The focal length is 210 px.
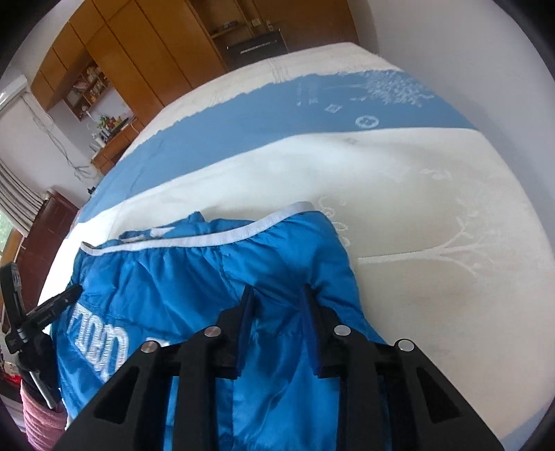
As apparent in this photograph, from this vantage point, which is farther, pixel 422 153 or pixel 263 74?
pixel 263 74

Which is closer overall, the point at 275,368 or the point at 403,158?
the point at 275,368

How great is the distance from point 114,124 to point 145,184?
2922 mm

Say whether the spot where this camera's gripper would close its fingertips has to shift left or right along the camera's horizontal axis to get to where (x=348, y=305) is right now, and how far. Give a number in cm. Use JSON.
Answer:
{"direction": "right", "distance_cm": 3.4}

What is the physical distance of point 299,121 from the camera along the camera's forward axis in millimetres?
264

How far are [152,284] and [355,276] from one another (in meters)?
0.151

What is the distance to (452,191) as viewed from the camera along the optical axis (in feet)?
0.451

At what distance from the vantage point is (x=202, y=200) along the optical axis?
0.235 meters

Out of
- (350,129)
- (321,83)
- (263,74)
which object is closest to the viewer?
(350,129)

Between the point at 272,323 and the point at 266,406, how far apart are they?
0.047 metres

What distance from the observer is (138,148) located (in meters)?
0.547

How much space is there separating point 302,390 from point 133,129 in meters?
2.530

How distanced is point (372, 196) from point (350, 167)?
41mm

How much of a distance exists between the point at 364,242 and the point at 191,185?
225 millimetres

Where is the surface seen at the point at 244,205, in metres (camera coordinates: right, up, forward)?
(-0.034, 0.031, 0.205)

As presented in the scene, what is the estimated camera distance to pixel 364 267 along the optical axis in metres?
0.135

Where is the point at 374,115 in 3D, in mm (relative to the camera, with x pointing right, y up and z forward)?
(122, 157, 224)

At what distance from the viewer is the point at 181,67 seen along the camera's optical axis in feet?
4.134

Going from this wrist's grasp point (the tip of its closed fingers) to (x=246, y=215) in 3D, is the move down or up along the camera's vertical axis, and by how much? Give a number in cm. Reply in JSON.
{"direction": "up", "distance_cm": 5.7}

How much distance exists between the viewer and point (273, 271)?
124 mm

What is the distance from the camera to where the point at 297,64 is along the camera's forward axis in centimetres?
47.3

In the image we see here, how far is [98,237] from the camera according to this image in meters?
0.323

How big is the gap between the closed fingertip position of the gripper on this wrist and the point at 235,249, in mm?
41

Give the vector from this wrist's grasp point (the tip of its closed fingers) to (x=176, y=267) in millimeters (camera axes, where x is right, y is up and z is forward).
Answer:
(-76, 15, 15)

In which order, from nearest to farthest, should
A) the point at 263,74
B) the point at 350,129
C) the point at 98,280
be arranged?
1. the point at 98,280
2. the point at 350,129
3. the point at 263,74

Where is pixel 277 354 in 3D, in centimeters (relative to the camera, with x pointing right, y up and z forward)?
(-0.1, -6.0, 10.0)

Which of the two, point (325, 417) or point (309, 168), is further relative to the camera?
point (309, 168)
